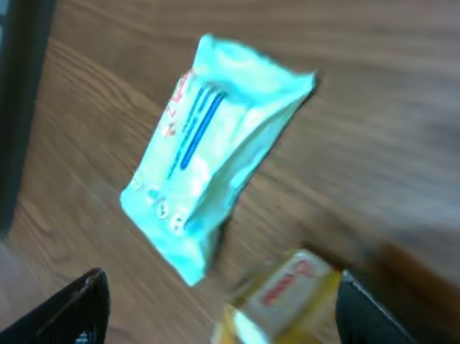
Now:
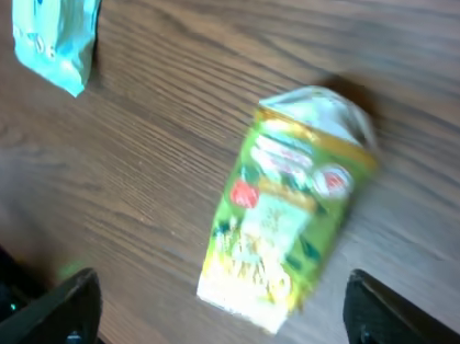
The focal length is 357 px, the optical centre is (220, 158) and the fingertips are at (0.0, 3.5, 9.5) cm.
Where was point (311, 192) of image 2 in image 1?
out of view
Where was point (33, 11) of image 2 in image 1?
[169, 171]
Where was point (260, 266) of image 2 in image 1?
out of view
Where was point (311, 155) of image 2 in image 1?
out of view
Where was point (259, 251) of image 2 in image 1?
out of view
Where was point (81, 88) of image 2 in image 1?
[201, 276]
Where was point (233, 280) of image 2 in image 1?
out of view
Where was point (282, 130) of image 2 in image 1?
out of view
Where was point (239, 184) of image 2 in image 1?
out of view
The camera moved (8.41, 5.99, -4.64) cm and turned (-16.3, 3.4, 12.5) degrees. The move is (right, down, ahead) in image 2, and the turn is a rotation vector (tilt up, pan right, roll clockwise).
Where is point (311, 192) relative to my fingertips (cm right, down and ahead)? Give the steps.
Match in image 1: out of view, so can't triangulate
Depth ≈ 14.8 cm
Right of the camera = (x - centre x) * depth / focal length = (311 - 220) * 14.8 / 357 = 3.8 cm
Down from the camera = (y - centre y) * depth / focal length = (192 - 158) * 14.8 / 357 = 1.4 cm
Offset = (right, down, depth) - fingertips = (3.8, 1.4, 14.8) - (0.0, 3.5, 9.5) = (3.8, -2.1, 5.3) cm
Between the fingers? no
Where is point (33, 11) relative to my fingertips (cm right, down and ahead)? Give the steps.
Match in image 1: (169, 171)
Lens distortion: small
With the camera's turn undone = (169, 171) rotated by (16.3, -3.4, -12.5) degrees = (138, 82)
Shift in x = 138 - 33 = 105 px
Pixels from centre = 138 - 220 = -82 px
Depth = (focal length * move right - pixels from centre * move ahead) / shift = (357 * 8.41 - (-82) * (-4.64)) / 105 = (3002.37 - 380.48) / 105 = 2621.89 / 105 = 25.0 cm
Right of the camera ≈ -13.3 cm
Down from the camera ≈ -10.4 cm
Offset = (right, down, depth) - fingertips = (-13.3, -10.4, 25.0) - (0.0, 3.5, 9.5) = (-13.3, -13.9, 15.5) cm
Between the fingers? no
